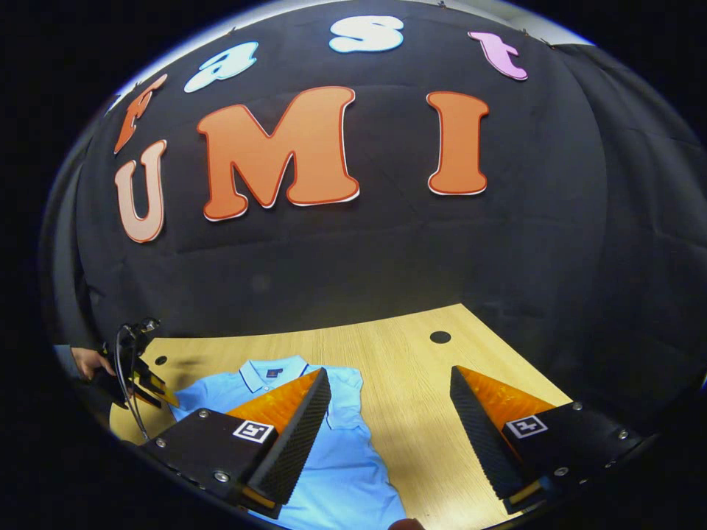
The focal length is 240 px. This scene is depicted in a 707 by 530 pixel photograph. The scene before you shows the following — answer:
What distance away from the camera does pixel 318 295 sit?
567 mm

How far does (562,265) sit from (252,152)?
814 mm

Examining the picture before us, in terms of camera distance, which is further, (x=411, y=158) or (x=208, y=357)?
(x=208, y=357)

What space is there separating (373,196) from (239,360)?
539 mm

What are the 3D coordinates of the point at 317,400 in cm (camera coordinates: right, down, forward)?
(-2.3, 8.7, 11.3)

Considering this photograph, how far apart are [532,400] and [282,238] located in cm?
50.1

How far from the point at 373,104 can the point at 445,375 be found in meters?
0.640

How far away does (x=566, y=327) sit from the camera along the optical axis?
461 millimetres

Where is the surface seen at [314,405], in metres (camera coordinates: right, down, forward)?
(-0.024, 0.086, 0.106)

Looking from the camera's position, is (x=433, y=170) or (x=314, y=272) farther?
(x=314, y=272)

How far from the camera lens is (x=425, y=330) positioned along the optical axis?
55.1 cm

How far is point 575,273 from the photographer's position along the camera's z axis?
0.426 metres

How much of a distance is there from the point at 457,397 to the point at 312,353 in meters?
0.456

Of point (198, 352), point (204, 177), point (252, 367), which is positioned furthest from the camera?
point (198, 352)

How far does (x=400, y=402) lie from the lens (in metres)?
0.342

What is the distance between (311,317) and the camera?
1.953 feet

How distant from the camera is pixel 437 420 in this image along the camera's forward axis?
284 mm

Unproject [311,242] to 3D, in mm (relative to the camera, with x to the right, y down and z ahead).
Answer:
(-92, -55, 502)

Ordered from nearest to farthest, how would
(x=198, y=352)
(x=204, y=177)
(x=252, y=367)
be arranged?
(x=204, y=177) → (x=252, y=367) → (x=198, y=352)

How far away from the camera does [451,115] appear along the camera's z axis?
0.399m

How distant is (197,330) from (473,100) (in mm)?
1029

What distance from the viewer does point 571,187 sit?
1.277ft
